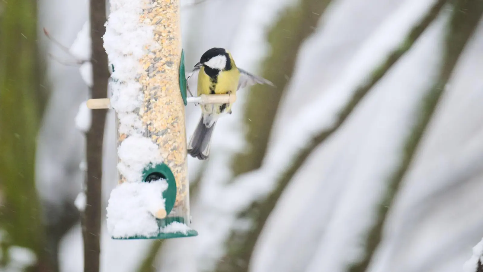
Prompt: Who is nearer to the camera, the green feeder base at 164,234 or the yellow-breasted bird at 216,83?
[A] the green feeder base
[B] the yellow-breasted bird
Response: A

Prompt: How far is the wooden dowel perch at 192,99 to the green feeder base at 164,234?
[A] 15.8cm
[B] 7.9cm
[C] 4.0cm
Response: A

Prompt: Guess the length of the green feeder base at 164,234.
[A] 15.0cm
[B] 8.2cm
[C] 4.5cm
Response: B

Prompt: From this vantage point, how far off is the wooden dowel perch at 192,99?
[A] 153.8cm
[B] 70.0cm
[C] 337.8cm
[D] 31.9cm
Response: B

